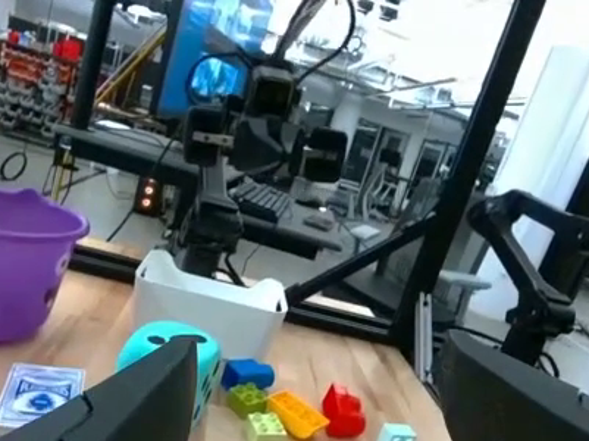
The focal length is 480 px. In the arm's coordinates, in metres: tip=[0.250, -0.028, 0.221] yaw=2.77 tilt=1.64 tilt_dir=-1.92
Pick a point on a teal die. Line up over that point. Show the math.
Teal die: at (395, 435)
Spot straight below the gripper: below the picture
Error right in the picture ≈ 0.181 m
Error up in the picture ≈ 0.334 m
Picture right, in the arm's axes = (cos(yaw), sin(yaw)) = (cos(2.77), sin(2.77)) = (-0.932, 0.363)
Picture up, in the arm's axes = (-sin(yaw), cos(yaw)) = (-0.363, -0.932)
Move = error right · picture right + error up · picture up = 0.181 · (-0.932, 0.363) + 0.334 · (-0.363, -0.932) = (-0.290, -0.246) m
Goal = tip + move = (0.250, -0.028) + (-0.290, -0.246) = (-0.040, -0.274) m
Distance to move = √((-0.290)² + (-0.246)²) = 0.380 m
Lined up to begin with (within 0.02 m)? 0.380 ≥ 0.02, so no
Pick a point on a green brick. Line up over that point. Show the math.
Green brick: at (265, 431)
Spot straight below the gripper: below the picture
Error right in the picture ≈ 0.041 m
Error up in the picture ≈ 0.297 m
Picture right, in the arm's axes = (cos(yaw), sin(yaw)) = (cos(2.77), sin(2.77)) = (-0.932, 0.363)
Picture up, in the arm's axes = (-sin(yaw), cos(yaw)) = (-0.363, -0.932)
Move = error right · picture right + error up · picture up = 0.041 · (-0.932, 0.363) + 0.297 · (-0.363, -0.932) = (-0.146, -0.262) m
Goal = tip + move = (0.250, -0.028) + (-0.146, -0.262) = (0.104, -0.290) m
Distance to move = √((-0.146)² + (-0.262)²) = 0.300 m
Lined up to begin with (within 0.02 m)? 0.300 ≥ 0.02, so no
